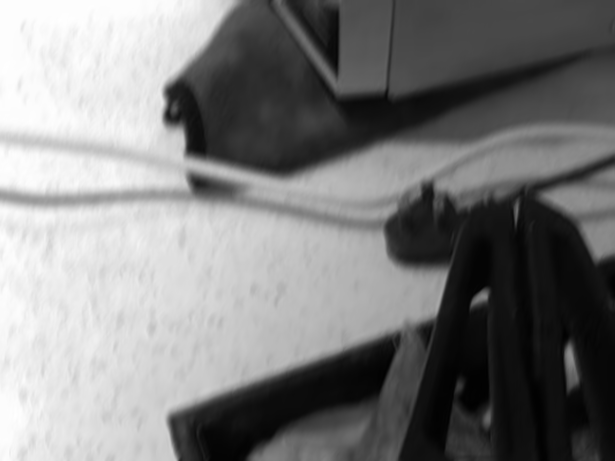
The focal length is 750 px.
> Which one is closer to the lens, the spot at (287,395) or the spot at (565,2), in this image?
spot at (287,395)
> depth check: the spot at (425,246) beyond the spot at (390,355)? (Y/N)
Y.
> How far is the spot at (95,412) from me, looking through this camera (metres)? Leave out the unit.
0.310
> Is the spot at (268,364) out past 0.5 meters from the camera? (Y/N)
N.
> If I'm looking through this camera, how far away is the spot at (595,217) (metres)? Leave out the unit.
0.384
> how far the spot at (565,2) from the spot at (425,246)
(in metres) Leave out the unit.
0.177
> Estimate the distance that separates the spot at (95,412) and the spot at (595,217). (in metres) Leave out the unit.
0.260
